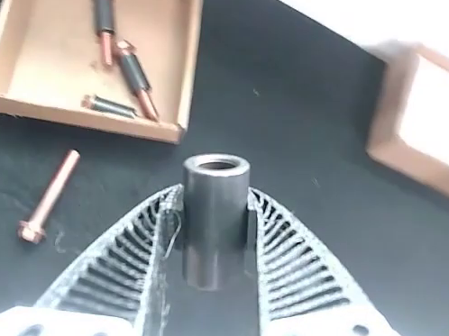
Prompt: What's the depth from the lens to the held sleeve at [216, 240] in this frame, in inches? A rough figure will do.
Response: About 5in

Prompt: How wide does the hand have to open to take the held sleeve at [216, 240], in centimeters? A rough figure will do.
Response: About 2cm

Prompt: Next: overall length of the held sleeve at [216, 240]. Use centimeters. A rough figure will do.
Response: About 4cm

